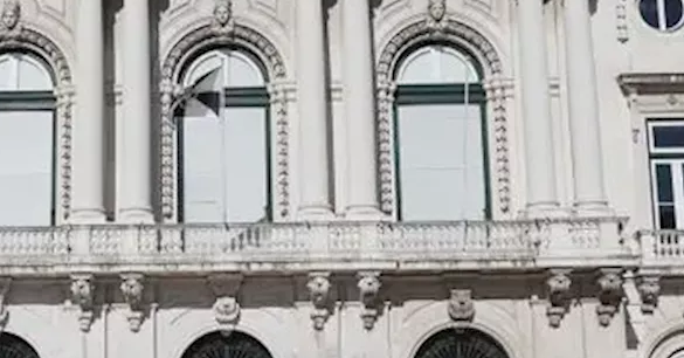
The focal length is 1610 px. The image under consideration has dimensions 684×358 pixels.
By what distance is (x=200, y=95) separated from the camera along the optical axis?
100 ft

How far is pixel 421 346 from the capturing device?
29.0 metres

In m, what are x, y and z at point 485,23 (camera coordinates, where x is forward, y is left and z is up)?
(30.94, -2.73, 2.95)

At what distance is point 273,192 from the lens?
99.3ft

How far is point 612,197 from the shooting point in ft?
98.9

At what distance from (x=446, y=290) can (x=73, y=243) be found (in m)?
6.68

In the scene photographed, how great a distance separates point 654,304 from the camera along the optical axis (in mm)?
29558

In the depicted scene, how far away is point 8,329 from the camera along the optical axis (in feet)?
93.7

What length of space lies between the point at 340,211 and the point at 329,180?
594mm

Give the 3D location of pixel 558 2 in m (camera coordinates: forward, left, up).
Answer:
(30.68, -4.06, 3.32)

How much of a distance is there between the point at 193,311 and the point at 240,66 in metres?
5.14

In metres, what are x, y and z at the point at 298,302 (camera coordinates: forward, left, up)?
(28.63, 0.77, -2.18)

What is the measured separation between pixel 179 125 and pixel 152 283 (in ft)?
11.7

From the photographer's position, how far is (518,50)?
30454mm

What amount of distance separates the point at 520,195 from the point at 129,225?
23.9 feet

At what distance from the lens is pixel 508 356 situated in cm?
2912

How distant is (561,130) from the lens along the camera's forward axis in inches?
1188

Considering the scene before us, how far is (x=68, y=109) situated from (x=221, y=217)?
11.8 ft
